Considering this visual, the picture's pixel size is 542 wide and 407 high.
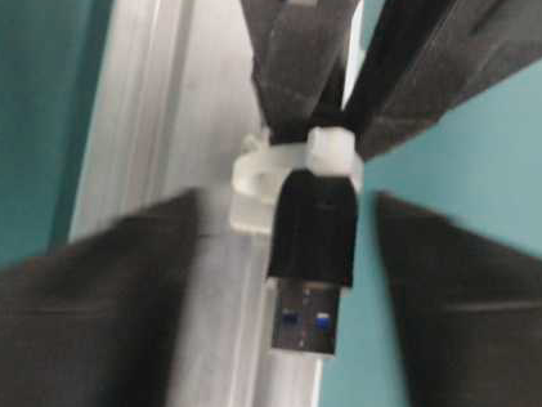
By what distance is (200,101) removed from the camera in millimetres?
193

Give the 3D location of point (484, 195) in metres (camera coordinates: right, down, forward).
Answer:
(0.058, -0.002, 0.219)

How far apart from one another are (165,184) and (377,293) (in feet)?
0.21

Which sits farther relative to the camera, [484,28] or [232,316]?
[232,316]

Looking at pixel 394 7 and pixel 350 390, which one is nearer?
pixel 394 7

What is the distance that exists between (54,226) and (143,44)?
5.1cm

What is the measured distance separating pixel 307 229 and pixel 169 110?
0.06 m

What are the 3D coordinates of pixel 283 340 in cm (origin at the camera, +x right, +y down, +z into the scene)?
(0.2, 2.5, 15.4)

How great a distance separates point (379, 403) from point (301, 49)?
0.378 ft

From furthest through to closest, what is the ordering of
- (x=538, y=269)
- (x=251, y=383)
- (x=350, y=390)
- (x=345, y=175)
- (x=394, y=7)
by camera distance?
(x=350, y=390), (x=251, y=383), (x=345, y=175), (x=394, y=7), (x=538, y=269)

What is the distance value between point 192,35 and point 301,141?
0.195 feet

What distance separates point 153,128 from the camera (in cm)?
19.0

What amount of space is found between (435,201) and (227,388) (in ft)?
0.25

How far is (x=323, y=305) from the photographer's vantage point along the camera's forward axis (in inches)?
6.06

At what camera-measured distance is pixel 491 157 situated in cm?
22.1

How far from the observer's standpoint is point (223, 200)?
18.8 centimetres

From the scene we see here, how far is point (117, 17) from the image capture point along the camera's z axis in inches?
7.66

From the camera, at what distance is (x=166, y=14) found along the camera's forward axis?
196 mm

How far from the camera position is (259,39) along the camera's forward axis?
0.388ft

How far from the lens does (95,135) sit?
0.19 meters

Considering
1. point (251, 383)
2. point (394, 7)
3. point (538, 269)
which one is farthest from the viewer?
point (251, 383)

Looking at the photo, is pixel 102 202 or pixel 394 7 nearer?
pixel 394 7

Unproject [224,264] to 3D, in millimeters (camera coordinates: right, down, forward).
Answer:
(-10, 14, 185)
